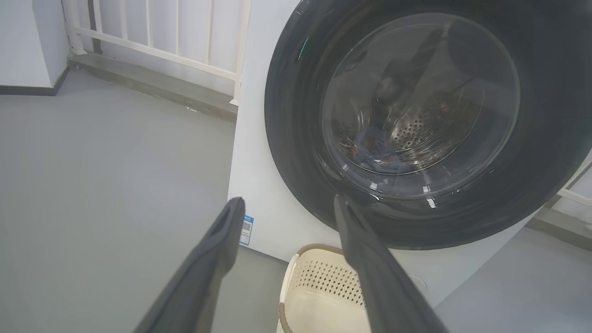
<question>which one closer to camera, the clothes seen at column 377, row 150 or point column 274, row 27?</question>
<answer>point column 274, row 27</answer>
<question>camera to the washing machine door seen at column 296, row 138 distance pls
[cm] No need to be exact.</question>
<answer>about 39 cm</answer>
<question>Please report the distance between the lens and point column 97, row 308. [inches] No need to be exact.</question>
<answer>about 16 in</answer>
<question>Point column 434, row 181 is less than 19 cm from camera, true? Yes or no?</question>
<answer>no</answer>
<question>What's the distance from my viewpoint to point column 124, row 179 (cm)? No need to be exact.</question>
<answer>about 69 cm</answer>
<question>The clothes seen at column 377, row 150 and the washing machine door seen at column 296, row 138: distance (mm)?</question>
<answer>about 157 mm</answer>
